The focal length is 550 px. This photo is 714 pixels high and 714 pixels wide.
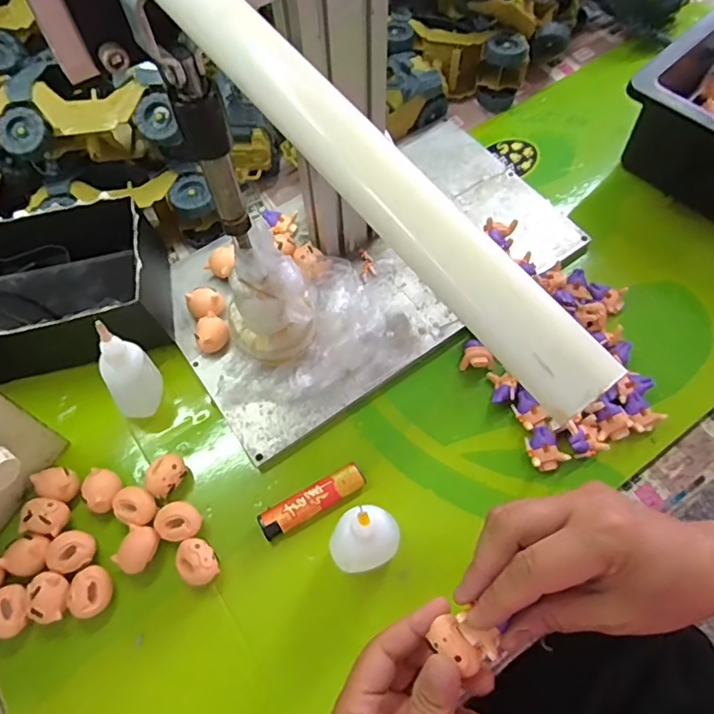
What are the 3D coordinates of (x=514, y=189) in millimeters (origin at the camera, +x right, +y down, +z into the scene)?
(150, -159, 522)

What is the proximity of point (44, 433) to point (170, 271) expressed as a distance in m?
0.176

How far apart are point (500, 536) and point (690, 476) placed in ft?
0.722

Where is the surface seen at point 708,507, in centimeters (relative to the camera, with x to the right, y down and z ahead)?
(65.4, 28.0, 101.9)

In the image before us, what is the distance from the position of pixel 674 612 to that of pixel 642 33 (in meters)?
0.592

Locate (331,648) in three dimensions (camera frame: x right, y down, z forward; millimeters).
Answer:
(-17, 187, 353)

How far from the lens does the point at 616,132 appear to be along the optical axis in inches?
21.99

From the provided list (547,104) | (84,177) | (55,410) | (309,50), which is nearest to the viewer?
(309,50)

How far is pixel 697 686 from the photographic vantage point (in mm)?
427

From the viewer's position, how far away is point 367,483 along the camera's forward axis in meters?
0.403

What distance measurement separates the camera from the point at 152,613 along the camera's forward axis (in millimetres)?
368

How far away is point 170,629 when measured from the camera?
36.3 centimetres

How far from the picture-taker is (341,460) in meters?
0.416

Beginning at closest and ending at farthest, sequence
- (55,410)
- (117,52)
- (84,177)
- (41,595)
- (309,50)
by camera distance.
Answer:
1. (117,52)
2. (309,50)
3. (41,595)
4. (55,410)
5. (84,177)

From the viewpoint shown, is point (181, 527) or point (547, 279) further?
point (547, 279)

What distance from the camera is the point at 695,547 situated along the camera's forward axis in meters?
0.272

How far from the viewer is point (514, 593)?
0.868 ft

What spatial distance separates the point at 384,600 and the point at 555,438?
17.1 cm

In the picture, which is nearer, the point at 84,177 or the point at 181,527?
the point at 181,527

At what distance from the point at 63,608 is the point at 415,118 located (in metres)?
0.508

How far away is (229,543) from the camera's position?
38.6 centimetres

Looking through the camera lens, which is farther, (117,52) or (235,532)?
(235,532)

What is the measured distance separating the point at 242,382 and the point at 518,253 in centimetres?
26.4
